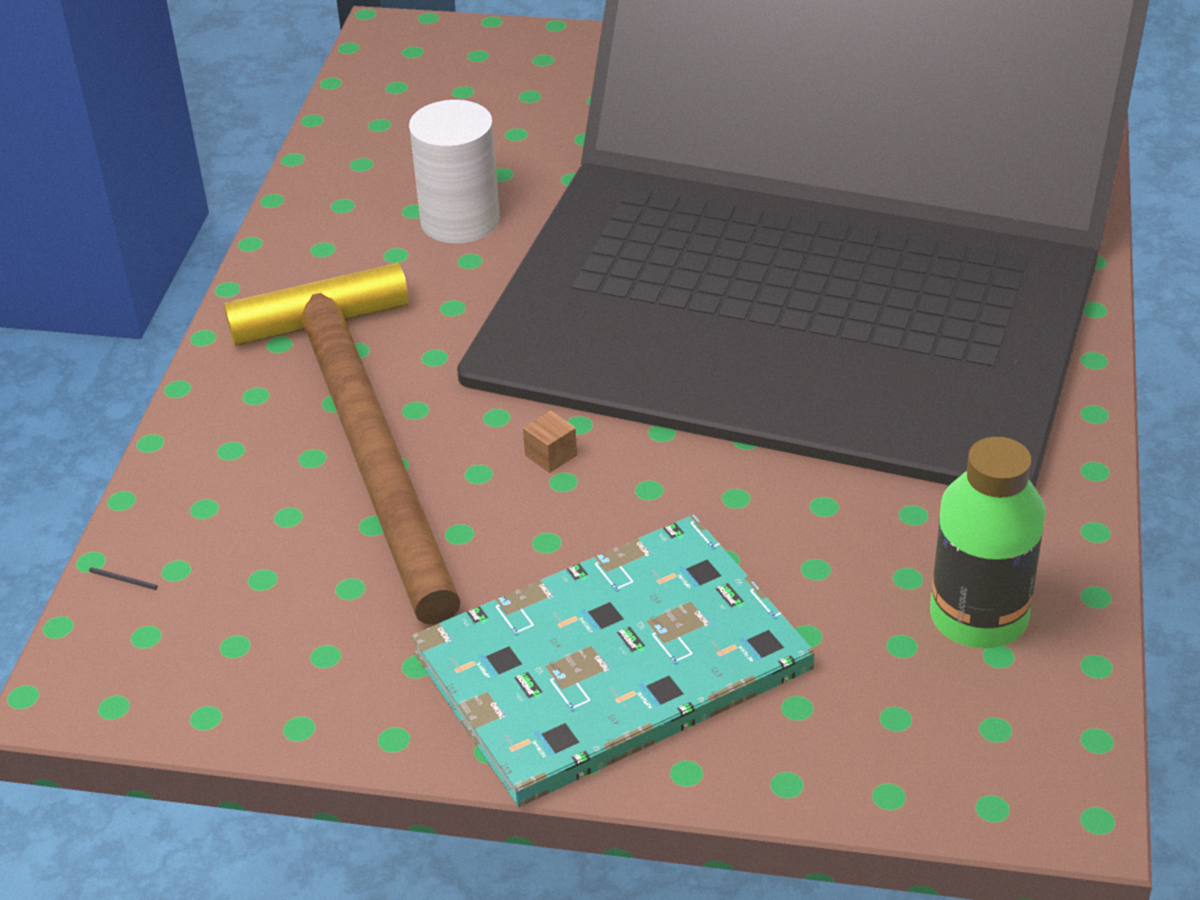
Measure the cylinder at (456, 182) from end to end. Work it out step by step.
Real size ≈ 9.1 cm
Edge pixels: (448, 100), (463, 242)
Size in pixels = √((463 − 448)² + (242 − 100)²) = 143 px
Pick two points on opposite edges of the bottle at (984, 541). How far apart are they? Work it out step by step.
Real size ≈ 5.0 cm
Edge pixels: (938, 535), (1039, 549)
Size in pixels = √((1039 − 938)² + (549 − 535)²) = 102 px
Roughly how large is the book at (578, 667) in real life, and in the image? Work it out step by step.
Real size ≈ 17.3 cm
Edge pixels: (461, 723), (755, 585)
Size in pixels = √((755 − 461)² + (723 − 585)²) = 325 px
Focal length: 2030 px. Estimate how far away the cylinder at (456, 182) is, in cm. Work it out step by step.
Distance = focal length × real size / size in pixels = 2030 × 9.1 / 143 = 129.2 cm
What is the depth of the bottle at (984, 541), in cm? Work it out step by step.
Distance = focal length × real size / size in pixels = 2030 × 5.0 / 102 = 99.5 cm
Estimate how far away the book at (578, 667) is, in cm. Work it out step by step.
Distance = focal length × real size / size in pixels = 2030 × 17.3 / 325 = 108.1 cm
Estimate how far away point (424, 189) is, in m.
1.301
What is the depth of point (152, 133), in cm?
232.2
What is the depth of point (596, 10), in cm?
286.7
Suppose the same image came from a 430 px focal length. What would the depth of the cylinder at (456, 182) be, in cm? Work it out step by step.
Distance = focal length × real size / size in pixels = 430 × 9.1 / 143 = 27.4 cm
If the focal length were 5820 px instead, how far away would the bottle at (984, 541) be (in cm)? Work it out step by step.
Distance = focal length × real size / size in pixels = 5820 × 5.0 / 102 = 285.3 cm
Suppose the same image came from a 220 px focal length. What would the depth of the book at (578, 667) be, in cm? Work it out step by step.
Distance = focal length × real size / size in pixels = 220 × 17.3 / 325 = 11.7 cm
